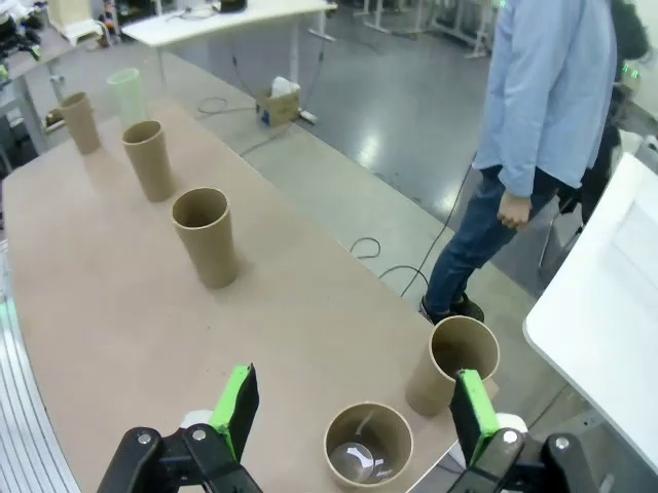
What is the true 3D distance from the point at [300, 262] to the point at [472, 99]? Use metres. No need to be exact.

2.6 metres.

What's the distance from my viewpoint to the point at [283, 43]? Use metres. No need to be exact.

3.4 metres.

Pick the farther one: the point at [472, 99] or the point at [556, 250].

The point at [472, 99].

Am I right that the point at [267, 76] is closer to the camera than the point at [300, 262], or not?

No.

Compare the depth of the point at [399, 442] and the point at [304, 294]; which is closer to the camera?

The point at [399, 442].

